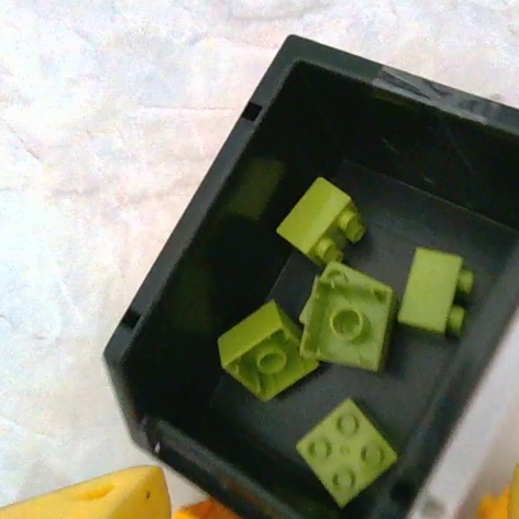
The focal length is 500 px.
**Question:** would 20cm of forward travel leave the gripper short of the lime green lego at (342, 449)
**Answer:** no

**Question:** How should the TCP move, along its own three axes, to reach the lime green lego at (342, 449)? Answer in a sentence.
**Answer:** The gripper should go 0.3cm right, 7.6cm down and 9.3cm forward.

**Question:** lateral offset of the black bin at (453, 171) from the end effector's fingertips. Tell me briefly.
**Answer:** About 4.9cm right.

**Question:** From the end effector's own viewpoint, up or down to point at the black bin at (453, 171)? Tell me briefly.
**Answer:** Up, in the camera frame.

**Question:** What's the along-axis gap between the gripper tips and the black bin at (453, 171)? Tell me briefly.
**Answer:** Close to 14.1cm.

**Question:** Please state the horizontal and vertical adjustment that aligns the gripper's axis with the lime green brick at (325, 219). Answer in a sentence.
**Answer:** It needs 0.4cm left and 0.8cm up.

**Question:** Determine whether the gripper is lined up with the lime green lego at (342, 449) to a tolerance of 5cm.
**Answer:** no

